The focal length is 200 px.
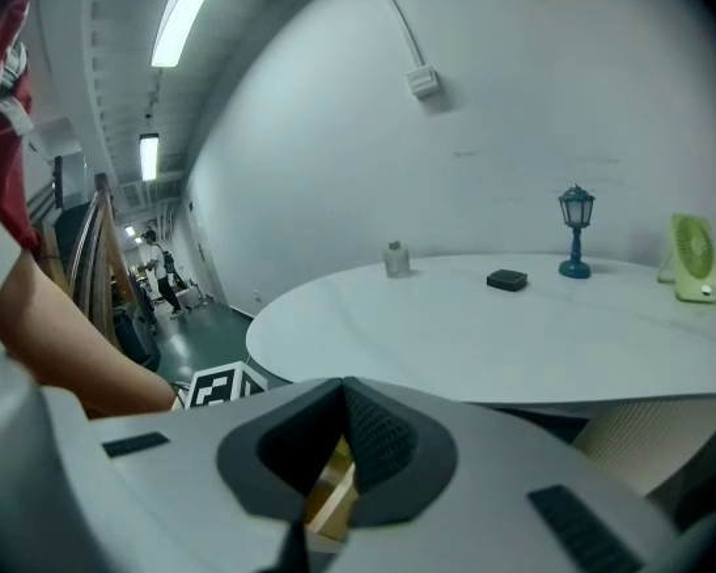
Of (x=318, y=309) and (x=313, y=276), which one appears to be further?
(x=313, y=276)

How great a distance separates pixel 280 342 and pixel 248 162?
4.897ft

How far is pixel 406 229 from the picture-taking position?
743 mm

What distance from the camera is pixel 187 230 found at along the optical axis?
3.340 m

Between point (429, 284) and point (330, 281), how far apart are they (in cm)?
31.8

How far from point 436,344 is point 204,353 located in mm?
2421

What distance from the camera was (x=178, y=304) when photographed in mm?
3072

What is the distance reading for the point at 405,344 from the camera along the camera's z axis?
0.271m

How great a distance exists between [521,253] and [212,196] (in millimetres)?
2721

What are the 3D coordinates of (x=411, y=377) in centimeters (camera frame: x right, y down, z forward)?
(6.2, 10.3, 21.3)

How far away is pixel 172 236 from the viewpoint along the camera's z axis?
448.8 centimetres

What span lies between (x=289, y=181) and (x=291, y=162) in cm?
10.4

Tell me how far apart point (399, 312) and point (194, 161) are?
3360 millimetres

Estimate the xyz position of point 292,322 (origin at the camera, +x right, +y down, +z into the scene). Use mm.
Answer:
(-138, 77, 399)

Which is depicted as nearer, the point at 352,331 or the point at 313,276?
the point at 352,331

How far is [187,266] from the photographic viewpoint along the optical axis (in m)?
4.559

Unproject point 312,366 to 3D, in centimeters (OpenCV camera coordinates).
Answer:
(-6.1, 11.1, 25.5)

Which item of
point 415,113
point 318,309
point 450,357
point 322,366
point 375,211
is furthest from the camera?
point 375,211

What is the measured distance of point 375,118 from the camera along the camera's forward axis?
61.9 centimetres

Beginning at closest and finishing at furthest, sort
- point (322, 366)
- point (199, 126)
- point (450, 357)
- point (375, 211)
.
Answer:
point (450, 357), point (322, 366), point (375, 211), point (199, 126)

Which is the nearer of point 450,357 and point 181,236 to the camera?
point 450,357

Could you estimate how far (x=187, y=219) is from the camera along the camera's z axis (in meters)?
3.037

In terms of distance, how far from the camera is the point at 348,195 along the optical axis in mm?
829
